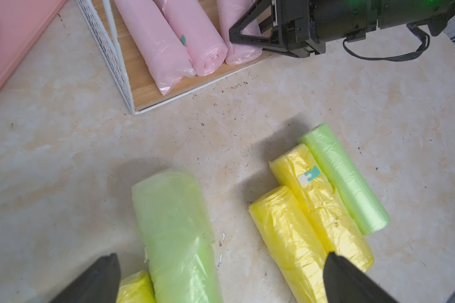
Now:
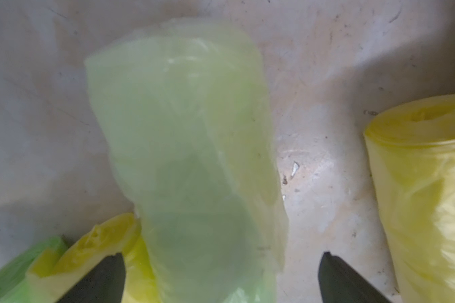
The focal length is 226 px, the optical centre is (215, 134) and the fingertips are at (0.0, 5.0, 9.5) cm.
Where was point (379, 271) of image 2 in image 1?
[289, 301]
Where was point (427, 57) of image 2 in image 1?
[264, 177]
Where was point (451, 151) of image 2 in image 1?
[268, 201]
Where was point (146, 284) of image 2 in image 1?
[149, 300]
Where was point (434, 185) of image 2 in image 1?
[269, 216]
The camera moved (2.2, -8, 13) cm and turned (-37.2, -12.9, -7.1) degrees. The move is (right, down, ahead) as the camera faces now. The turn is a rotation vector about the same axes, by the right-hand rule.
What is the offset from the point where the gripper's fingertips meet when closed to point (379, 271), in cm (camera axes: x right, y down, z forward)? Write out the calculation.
In image 1: (289, 301)
Lens distortion: small
Corrected for the turn = (289, 301) rotated by (37.2, 12.9, 7.1) degrees = (317, 146)
Shift in y = 146 - 271 = -125 px
Pixels from centre = 146 - 134 = 12 px
Depth = (focal length * move down - pixels from centre * move ahead) / shift = (226 * (-8) - 12 * 13) / (-125) = (-1808 - 156) / (-125) = -1964 / (-125) = 15.7 cm
Right of the camera ≈ 11.4 cm
Down from the camera ≈ 8.8 cm
Offset = (right, down, depth) - fingertips = (11.4, 8.8, 15.7) - (0.0, 5.0, 9.5) = (11.4, 3.8, 6.2) cm
If I closed now, would that point be between the fingertips? no
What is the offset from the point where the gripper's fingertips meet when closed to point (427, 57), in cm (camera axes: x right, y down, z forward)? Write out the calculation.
In image 1: (264, 177)
Lens distortion: small
Corrected for the turn = (264, 177) rotated by (37.2, 12.9, 7.1) degrees = (334, 30)
Shift in x = 334 - 427 = -93 px
Pixels from centre = 334 - 215 = 119 px
Depth = (focal length * move right - pixels from centre * move ahead) / shift = (226 * 2.2 - 119 * 13) / (-93) = (497.2 - 1547) / (-93) = -1049.8 / (-93) = 11.3 cm
Right of the camera = (x - centre x) * depth / focal length = (427 - 215) * 11.3 / 226 = 10.6 cm
Down from the camera = (y - centre y) * depth / focal length = (57 - 134) * 11.3 / 226 = -3.9 cm
Offset = (right, down, depth) - fingertips = (10.6, -3.9, 11.3) - (0.0, 5.0, 9.5) = (10.6, -8.9, 1.8) cm
If I closed now, would that point be between the fingertips? no
